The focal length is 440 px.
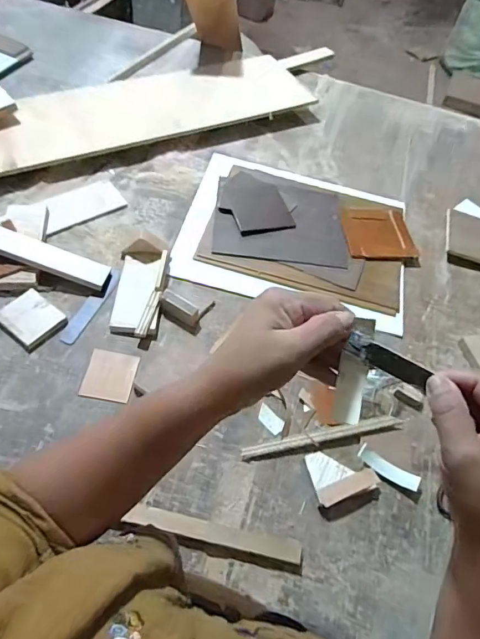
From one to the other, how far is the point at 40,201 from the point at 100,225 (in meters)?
0.113

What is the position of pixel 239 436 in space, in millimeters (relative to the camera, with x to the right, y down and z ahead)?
(-1, 156, 582)

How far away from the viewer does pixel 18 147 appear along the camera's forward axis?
0.792m

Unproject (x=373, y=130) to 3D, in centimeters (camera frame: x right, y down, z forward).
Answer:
(30.7, -43.4, 103.5)

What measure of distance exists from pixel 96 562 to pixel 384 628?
0.367m

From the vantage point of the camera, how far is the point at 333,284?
754mm

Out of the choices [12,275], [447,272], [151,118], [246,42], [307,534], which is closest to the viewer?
[307,534]

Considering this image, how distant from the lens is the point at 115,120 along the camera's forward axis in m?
0.874

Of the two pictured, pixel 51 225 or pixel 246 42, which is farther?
pixel 246 42

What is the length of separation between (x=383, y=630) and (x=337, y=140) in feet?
2.959

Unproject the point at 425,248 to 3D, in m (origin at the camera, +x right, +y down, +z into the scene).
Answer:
(0.347, -0.133, 0.843)

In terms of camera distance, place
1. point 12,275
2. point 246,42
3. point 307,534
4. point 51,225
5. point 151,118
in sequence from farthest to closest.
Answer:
point 246,42
point 151,118
point 51,225
point 12,275
point 307,534

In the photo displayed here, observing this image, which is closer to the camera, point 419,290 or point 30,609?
point 30,609

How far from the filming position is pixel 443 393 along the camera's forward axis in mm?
302

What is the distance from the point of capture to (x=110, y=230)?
0.755 m

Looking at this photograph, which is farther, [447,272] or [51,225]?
[447,272]

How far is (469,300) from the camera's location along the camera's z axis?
2.565ft

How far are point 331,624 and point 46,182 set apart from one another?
0.806 metres

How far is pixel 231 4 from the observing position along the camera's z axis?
1.046m

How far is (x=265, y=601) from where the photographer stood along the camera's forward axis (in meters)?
0.477

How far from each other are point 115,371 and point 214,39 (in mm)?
960

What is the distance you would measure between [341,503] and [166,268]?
0.433 m

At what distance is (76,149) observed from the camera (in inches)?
32.58
